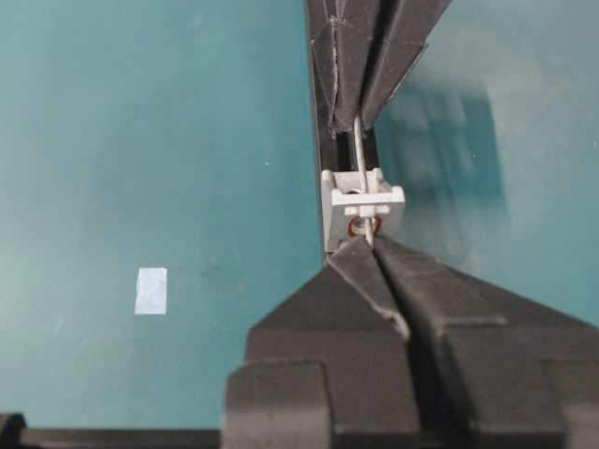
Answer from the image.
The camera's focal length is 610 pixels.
In this image, is point (x=409, y=53) over 0.08 m away from the camera? Answer yes or no. Answer: Yes.
In this image, is point (x=322, y=173) over 0.1 m away from the camera? Answer yes or no. Answer: Yes.
In this image, is point (x=258, y=181) over 0.1 m away from the camera? Answer yes or no. Answer: Yes.
